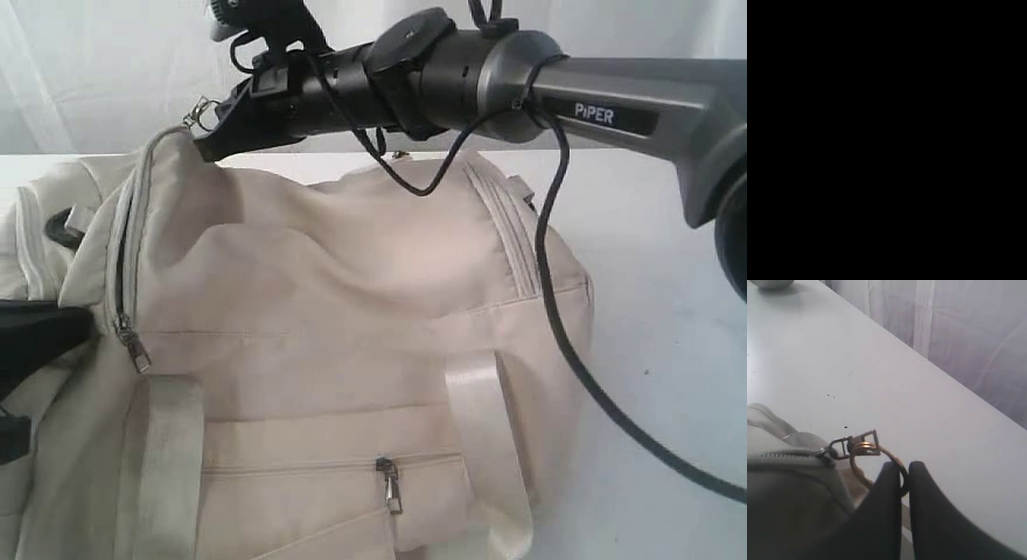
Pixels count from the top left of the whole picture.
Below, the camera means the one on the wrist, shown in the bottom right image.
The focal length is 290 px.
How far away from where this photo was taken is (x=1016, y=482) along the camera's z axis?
37.9 cm

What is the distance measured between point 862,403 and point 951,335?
0.831 feet

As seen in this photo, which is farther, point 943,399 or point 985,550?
point 943,399

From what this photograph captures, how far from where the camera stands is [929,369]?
0.563 m

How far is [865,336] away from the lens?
25.72 inches

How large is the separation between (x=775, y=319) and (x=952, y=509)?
732 mm

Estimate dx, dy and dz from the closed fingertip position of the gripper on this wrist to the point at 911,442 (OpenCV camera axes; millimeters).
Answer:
(29, 5, 305)

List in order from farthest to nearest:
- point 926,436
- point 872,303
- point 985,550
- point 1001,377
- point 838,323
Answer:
point 872,303, point 838,323, point 1001,377, point 926,436, point 985,550

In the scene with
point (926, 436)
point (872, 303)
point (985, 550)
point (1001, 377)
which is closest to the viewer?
point (985, 550)

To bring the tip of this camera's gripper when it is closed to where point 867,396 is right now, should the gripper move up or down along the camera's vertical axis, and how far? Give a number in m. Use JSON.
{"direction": "up", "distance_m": 0.069}

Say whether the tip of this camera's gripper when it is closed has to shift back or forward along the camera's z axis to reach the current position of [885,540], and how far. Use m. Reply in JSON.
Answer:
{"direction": "back", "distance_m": 0.054}

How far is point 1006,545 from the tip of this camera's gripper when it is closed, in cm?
26.1

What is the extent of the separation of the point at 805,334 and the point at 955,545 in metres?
0.659

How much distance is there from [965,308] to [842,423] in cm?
31.9

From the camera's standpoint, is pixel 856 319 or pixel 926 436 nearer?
pixel 926 436

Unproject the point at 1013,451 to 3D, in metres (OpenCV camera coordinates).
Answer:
(0.185, 0.045, 0.417)

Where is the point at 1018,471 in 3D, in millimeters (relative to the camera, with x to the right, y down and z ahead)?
(180, 70, 391)

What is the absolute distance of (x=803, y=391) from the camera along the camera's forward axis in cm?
50.8

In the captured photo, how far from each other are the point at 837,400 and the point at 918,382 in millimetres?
152

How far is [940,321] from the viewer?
608mm

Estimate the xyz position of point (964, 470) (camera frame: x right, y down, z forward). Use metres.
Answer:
(0.105, 0.069, 0.392)

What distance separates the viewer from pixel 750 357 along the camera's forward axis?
1.907 feet

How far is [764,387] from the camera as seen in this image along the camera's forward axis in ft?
1.688

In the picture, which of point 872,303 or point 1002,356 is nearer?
point 1002,356

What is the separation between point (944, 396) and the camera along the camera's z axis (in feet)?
1.654

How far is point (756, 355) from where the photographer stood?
58.7cm

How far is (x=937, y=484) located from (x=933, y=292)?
423 millimetres
